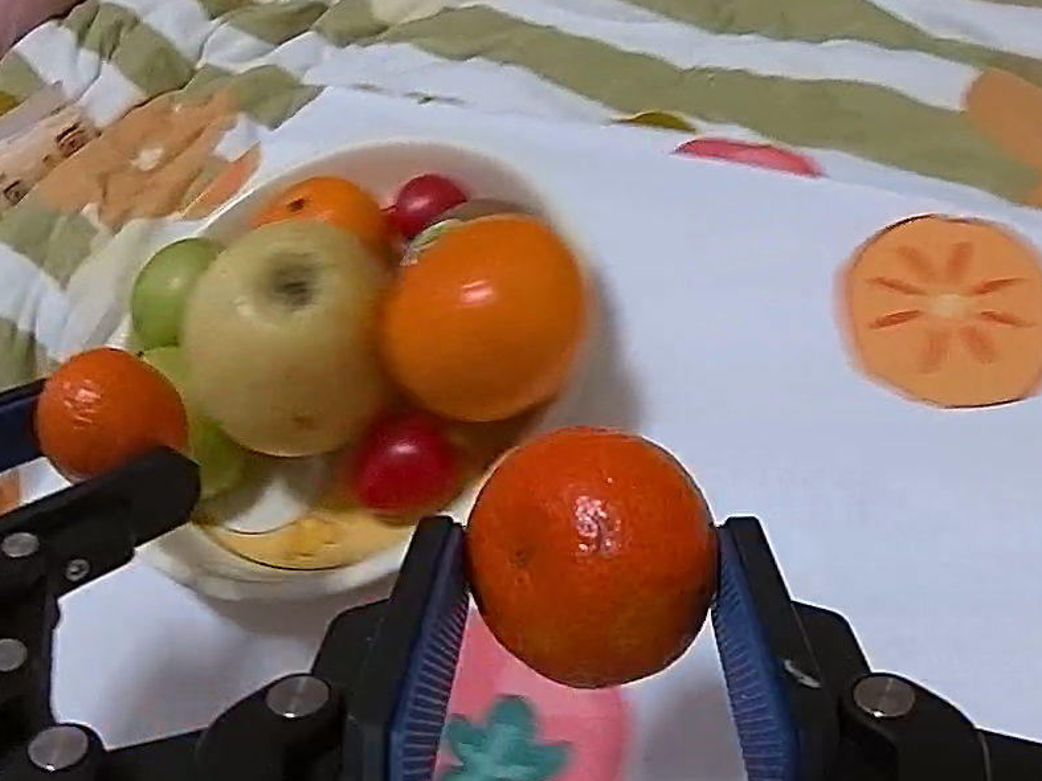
What's the range from the camera to the mandarin @ <589, 531>? Roughly is fine. about 105 millimetres
Any idea how wide the mandarin @ <589, 531> is? Roughly is fine. about 34 millimetres
